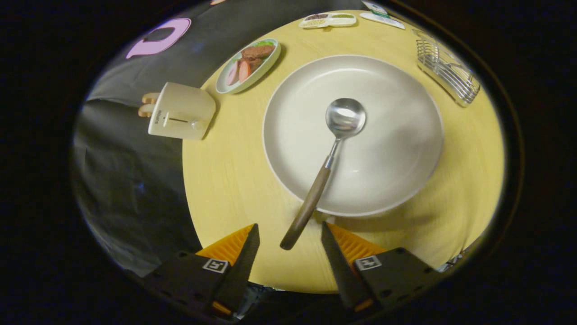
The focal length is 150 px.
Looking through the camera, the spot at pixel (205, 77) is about 18.8 inches away.
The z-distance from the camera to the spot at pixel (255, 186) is 9.4 inches.
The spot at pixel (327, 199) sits 6.4 inches from the camera.
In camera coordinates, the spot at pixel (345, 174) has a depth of 6.3 inches.
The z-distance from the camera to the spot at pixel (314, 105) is 7.1 inches.
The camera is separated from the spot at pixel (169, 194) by 20.2 inches.
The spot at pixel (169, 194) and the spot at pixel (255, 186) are 23.6 inches apart.
